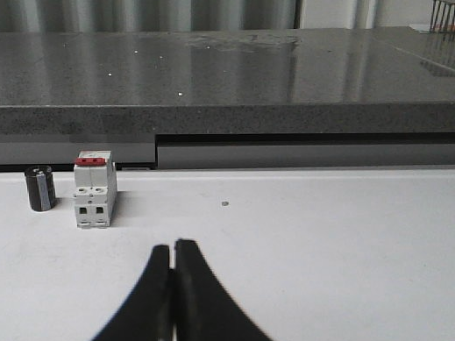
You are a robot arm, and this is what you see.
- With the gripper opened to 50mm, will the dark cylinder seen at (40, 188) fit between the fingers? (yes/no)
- yes
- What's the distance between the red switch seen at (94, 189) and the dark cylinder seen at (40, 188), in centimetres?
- about 7.1cm
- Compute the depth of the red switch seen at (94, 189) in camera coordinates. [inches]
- about 17.5in
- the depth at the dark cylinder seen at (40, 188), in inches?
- about 18.7in
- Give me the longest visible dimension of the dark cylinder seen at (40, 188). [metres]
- about 0.051m
